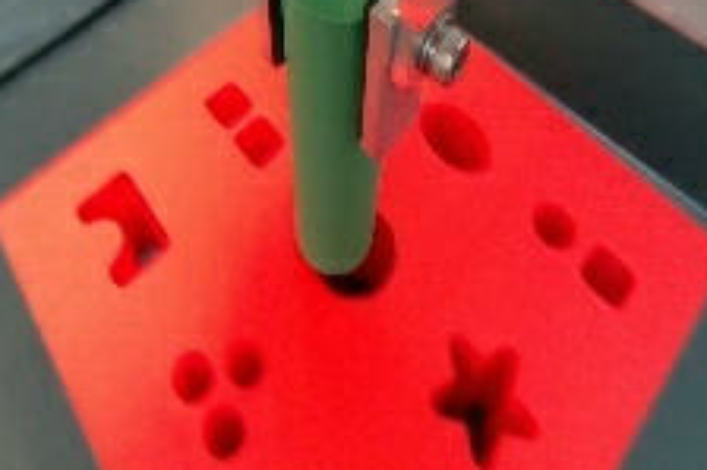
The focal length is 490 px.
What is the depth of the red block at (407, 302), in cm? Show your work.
Physical size: about 27.0 cm
Opposite edges: (29, 302), (702, 302)
Size in the image = 702 - 29 = 673 px
Depth = focal length * physical size / size in the image = 490 * 27.0 / 673 = 19.7 cm
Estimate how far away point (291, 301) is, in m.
0.198
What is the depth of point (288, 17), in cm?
12.4
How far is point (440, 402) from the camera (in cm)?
18.4
